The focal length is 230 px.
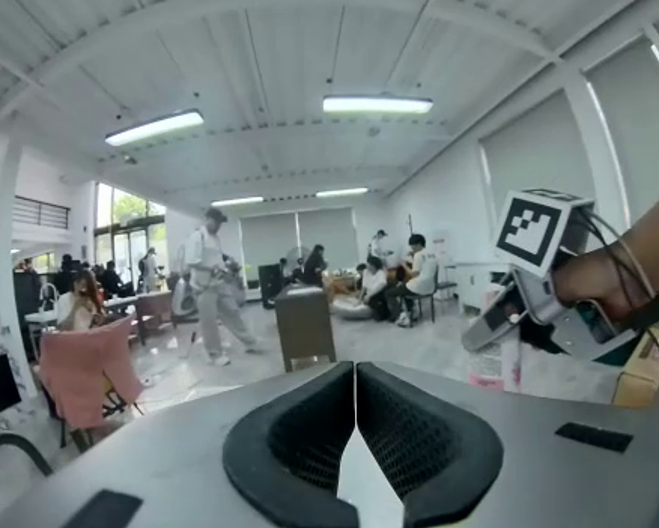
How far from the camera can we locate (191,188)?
179.12 inches

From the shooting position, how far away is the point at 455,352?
1939 millimetres

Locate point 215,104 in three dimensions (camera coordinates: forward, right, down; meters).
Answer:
(2.134, -1.332, -1.793)

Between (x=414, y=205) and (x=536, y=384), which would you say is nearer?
(x=536, y=384)

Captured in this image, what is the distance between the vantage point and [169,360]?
2.545 meters

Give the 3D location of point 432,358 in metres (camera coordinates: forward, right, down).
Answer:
(1.936, 0.954, 0.907)

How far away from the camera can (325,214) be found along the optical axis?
5296 mm

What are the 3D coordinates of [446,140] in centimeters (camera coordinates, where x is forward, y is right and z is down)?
(311.6, 187.7, -201.3)

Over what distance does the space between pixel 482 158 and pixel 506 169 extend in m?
0.440

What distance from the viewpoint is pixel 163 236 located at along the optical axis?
18.266 feet

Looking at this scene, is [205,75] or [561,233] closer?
[561,233]

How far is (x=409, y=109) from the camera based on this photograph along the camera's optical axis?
205.4 cm

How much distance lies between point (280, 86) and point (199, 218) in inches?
181.43

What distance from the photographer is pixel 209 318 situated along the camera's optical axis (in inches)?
95.41

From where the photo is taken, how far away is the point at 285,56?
5.295 ft

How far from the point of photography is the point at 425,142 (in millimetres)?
3527

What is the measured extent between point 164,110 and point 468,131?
4.096 m

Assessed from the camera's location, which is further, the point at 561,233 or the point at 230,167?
the point at 230,167

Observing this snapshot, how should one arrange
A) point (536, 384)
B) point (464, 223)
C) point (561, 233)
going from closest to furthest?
point (561, 233), point (536, 384), point (464, 223)

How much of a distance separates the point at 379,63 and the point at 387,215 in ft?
12.119

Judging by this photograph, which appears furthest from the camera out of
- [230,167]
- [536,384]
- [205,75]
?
[230,167]

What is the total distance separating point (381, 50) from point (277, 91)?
3.825ft

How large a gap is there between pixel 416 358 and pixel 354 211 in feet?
12.790
